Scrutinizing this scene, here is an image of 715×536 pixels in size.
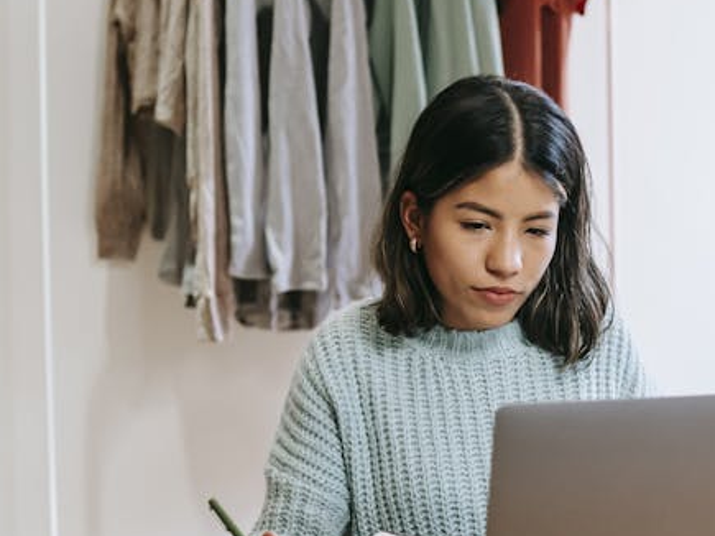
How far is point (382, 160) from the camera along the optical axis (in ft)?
10.5

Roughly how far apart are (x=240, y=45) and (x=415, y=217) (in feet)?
4.04

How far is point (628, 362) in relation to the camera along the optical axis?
195 cm

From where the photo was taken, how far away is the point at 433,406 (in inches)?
72.6

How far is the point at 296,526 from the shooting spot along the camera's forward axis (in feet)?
5.75

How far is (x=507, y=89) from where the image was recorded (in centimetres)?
185

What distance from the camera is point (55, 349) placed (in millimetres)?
3344

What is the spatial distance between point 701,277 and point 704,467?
2393 mm

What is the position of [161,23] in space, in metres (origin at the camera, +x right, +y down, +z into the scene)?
(-0.35, -0.44, 3.13)

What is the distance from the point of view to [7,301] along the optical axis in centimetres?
331

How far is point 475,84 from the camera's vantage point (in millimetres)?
1850

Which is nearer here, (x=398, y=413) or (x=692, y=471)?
(x=692, y=471)

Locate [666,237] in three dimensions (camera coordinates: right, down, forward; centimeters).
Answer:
(66, -6, 363)

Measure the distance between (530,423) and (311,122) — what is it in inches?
72.1

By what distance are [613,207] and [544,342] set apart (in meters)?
1.55

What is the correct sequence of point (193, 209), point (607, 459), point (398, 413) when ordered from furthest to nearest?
1. point (193, 209)
2. point (398, 413)
3. point (607, 459)

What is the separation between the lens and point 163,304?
133 inches

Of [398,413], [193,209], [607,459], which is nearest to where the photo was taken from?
[607,459]

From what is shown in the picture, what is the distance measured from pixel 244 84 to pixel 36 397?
0.76m

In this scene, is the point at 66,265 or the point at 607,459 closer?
the point at 607,459

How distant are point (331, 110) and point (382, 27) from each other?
19cm

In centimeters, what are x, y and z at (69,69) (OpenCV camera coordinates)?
(-54, -38, 330)

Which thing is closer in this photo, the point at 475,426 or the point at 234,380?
the point at 475,426
